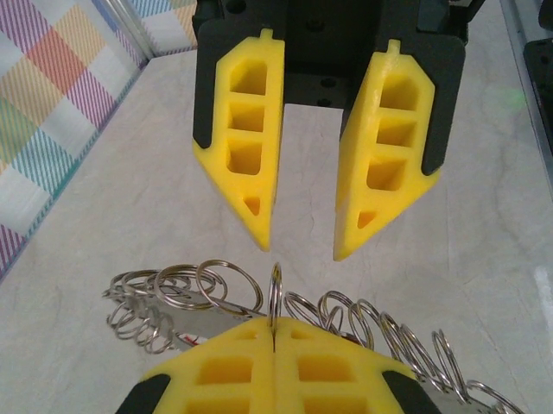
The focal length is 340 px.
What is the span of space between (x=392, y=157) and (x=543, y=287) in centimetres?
28.2

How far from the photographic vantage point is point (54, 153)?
0.625 m

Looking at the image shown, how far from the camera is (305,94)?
0.493 feet

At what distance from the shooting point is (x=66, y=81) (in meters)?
0.650

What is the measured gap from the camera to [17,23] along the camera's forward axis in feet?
1.876

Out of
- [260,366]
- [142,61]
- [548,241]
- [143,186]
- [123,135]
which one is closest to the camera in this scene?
[260,366]

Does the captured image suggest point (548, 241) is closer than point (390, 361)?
No

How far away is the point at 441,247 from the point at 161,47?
79.6 cm

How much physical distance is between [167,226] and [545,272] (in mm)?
422

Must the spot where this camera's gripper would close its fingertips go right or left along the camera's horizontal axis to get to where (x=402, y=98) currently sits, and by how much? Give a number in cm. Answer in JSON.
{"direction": "right", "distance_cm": 4.0}

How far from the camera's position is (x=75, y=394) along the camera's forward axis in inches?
14.39

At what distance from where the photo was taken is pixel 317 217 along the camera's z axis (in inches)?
15.67

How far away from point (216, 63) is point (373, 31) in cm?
4.9

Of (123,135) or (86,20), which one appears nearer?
(123,135)

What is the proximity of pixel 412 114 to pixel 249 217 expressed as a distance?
0.186 feet

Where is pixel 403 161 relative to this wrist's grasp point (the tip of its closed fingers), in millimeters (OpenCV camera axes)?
(38, -49, 8)

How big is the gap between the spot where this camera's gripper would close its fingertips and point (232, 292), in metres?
0.294

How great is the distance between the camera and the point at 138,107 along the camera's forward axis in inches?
27.03

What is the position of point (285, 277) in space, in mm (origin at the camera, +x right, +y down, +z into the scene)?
(15, 75, 367)

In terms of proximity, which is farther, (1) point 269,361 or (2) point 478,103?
(2) point 478,103

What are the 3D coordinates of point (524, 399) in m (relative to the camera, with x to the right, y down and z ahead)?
(0.187, 0.142, 0.249)

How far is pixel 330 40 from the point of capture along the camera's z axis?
0.122m

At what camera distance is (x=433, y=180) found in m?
0.100

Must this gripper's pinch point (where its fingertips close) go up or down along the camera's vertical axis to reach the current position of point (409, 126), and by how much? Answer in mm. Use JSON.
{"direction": "up", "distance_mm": 60}

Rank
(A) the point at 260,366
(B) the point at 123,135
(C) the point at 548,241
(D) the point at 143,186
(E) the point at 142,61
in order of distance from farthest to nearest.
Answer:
(E) the point at 142,61, (B) the point at 123,135, (D) the point at 143,186, (C) the point at 548,241, (A) the point at 260,366

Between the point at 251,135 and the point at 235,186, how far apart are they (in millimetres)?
16

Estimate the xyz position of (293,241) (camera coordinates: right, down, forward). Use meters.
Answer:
(0.025, 0.038, 0.390)
